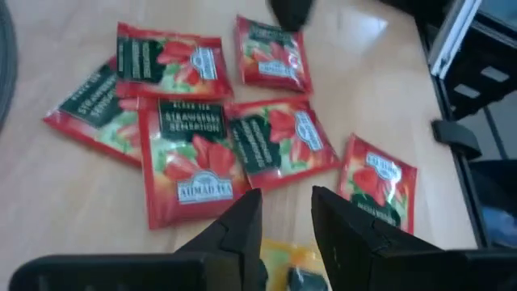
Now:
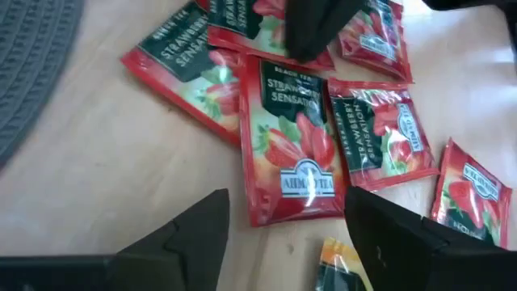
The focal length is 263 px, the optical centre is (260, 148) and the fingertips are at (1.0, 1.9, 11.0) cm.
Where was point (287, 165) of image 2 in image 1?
[184, 178]
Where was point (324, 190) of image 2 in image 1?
[222, 194]
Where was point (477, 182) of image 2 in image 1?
[380, 167]
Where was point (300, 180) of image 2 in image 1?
[196, 189]
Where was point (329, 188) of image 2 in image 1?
[227, 192]
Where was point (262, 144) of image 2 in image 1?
[161, 165]
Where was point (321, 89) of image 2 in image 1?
[220, 113]
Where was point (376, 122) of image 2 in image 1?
[272, 132]
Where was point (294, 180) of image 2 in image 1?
[191, 189]
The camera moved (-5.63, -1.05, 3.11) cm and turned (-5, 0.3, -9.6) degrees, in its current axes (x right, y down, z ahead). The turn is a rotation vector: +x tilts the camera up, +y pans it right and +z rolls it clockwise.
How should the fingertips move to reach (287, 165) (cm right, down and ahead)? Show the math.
In image 1: (184, 178)
Lens distortion: small
Without the rotation = (184, 178) rotated by (5, -0.3, 9.6) degrees = (181, 142)
Parallax in x = 181 - 287 = -106 px
Pixels from centre = 181 - 260 = -79 px
Depth = (focal length * move right - pixels from centre * move ahead) / parallax = (263 * (-5.63) - (-79) * 3.11) / (-106) = (-1480.69 - (-245.69)) / (-106) = -1235 / (-106) = 11.7 cm
Right of the camera = (x - centre x) * depth / focal length = (287 - 260) * 11.7 / 263 = 1.2 cm
Down from the camera = (y - centre y) * depth / focal length = (165 - 148) * 11.7 / 263 = 0.8 cm
Offset = (right, down, depth) - fingertips = (1.2, 0.8, 11.7) - (1.0, 1.9, 11.0) = (0.2, -1.1, 0.7) cm
Would the fingertips close on that exact spot? maybe
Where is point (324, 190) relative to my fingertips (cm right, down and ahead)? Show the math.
In image 1: (222, 194)
Lens distortion: small
Without the rotation = (222, 194) rotated by (5, -0.3, 9.6) degrees = (216, 164)
Parallax in x = 216 - 324 = -108 px
Pixels from centre = 216 - 260 = -44 px
Depth = (focal length * move right - pixels from centre * move ahead) / parallax = (263 * (-5.63) - (-44) * 3.11) / (-108) = (-1480.69 - (-136.84)) / (-108) = -1343.85 / (-108) = 12.4 cm
Right of the camera = (x - centre x) * depth / focal length = (324 - 260) * 12.4 / 263 = 3.0 cm
Down from the camera = (y - centre y) * depth / focal length = (190 - 148) * 12.4 / 263 = 2.0 cm
Offset = (right, down, depth) - fingertips = (3.0, 2.0, 12.4) - (1.0, 1.9, 11.0) = (2.0, 0.1, 1.4) cm
Would the fingertips close on that exact spot? maybe
